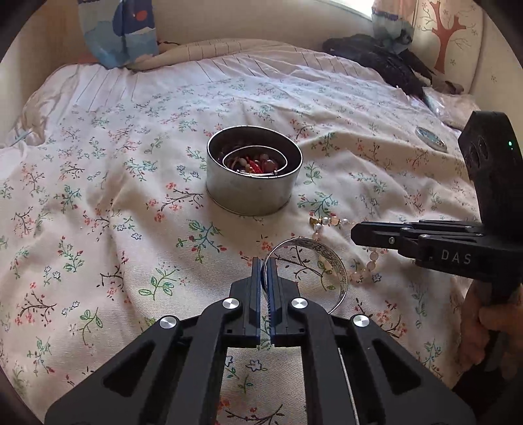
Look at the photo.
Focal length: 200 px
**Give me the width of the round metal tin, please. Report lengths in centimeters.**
~9 cm.

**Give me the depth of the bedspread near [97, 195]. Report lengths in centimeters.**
~20 cm.

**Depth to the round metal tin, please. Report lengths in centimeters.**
~18 cm.

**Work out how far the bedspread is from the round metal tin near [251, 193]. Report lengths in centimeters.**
~20 cm.

